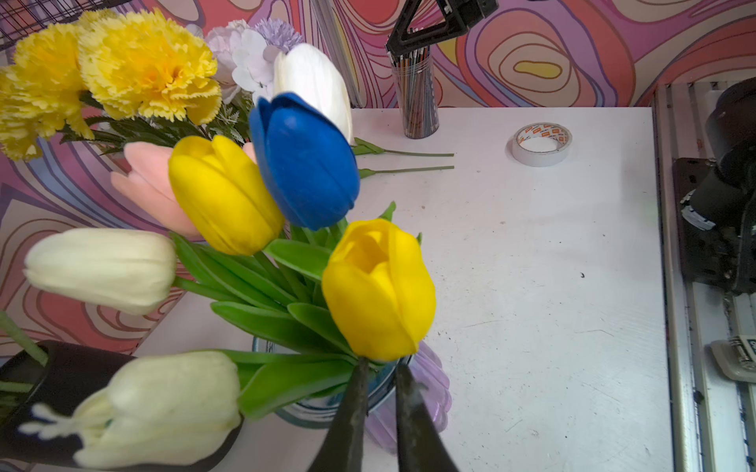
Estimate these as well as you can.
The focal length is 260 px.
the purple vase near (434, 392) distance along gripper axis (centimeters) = 8.3
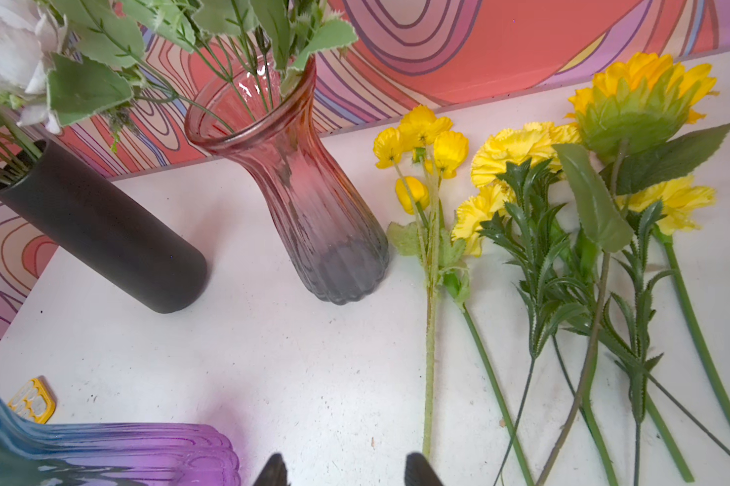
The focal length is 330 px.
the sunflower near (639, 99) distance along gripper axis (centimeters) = 21.7
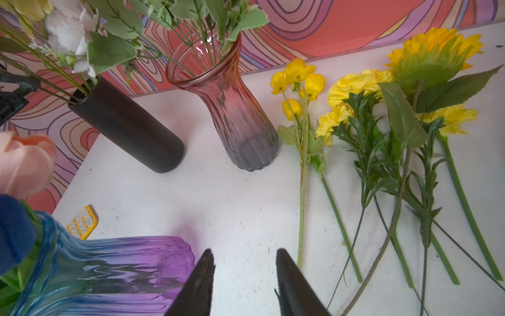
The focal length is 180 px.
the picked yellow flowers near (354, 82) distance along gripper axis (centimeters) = 21.8
